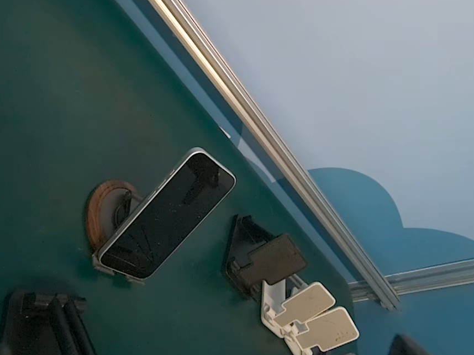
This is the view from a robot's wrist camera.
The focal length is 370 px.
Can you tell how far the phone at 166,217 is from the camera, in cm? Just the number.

35.7

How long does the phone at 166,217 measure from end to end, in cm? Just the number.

14.7

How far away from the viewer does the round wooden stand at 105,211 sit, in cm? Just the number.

38.2

